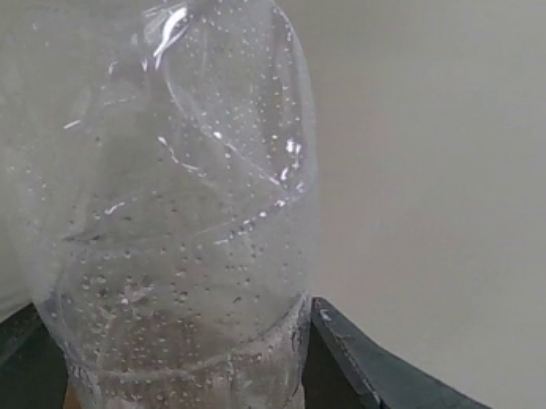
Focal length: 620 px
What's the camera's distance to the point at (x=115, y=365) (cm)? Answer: 11.6
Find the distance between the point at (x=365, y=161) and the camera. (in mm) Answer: 583
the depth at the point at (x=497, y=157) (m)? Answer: 0.526
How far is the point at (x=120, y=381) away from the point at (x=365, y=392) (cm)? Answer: 5.2
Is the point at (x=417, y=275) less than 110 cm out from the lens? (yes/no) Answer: Yes
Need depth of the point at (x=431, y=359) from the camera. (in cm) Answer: 58.3
